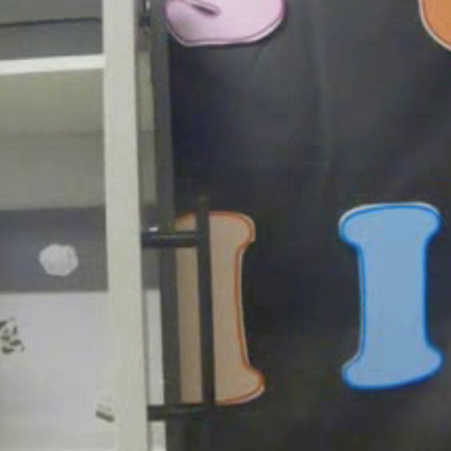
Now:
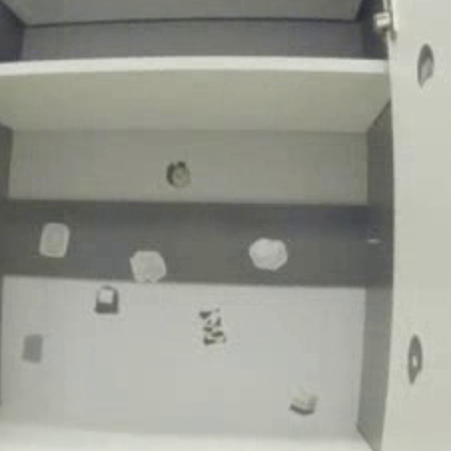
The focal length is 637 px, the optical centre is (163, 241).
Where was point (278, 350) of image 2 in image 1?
[76, 356]
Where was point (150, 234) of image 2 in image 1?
out of view
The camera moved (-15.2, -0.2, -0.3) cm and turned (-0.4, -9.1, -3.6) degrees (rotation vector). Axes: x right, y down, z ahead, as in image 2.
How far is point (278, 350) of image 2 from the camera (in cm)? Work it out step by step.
Match in image 1: (76, 356)
Lens distortion: too large to triangulate
Estimated depth ≈ 85.9 cm
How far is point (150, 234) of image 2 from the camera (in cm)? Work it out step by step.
Match in image 1: out of view, so can't triangulate
Estimated depth ≈ 88.9 cm
